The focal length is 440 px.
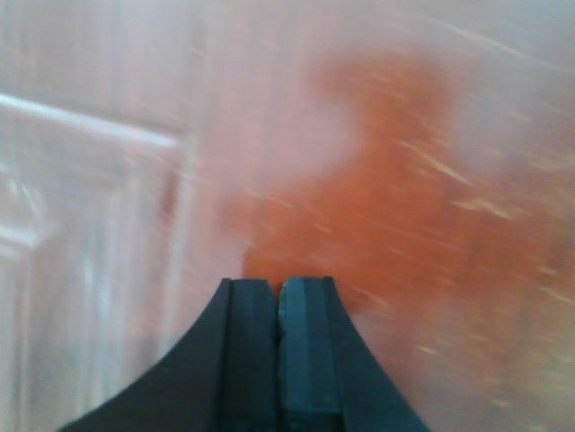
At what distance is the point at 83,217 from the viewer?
0.136m

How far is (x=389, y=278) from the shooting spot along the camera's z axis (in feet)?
0.403

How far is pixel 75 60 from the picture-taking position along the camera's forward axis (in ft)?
0.409

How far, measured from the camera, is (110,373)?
14.6 cm

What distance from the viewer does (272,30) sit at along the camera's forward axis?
115mm

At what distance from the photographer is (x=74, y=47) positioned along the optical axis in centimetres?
12.4

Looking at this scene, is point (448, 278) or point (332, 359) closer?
point (332, 359)

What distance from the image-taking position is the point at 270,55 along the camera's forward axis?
116 mm

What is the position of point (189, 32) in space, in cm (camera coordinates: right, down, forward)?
(-2.3, -4.3, 11.8)

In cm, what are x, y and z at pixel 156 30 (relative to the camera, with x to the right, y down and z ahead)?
(-3.2, -4.4, 11.9)

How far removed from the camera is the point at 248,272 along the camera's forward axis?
130 millimetres

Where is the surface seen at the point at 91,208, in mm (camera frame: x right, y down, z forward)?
(-56, 4, 135)

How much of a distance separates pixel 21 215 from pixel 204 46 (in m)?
0.078

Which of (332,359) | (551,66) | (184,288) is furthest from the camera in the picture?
(184,288)

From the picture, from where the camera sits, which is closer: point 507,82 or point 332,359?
point 332,359

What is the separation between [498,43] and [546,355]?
3.25 inches

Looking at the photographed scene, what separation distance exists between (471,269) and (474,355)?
0.026 m

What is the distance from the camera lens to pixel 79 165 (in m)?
0.132

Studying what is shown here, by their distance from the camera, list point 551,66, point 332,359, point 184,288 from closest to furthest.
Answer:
point 332,359 < point 551,66 < point 184,288

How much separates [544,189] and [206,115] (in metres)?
0.089

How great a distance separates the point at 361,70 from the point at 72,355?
127mm
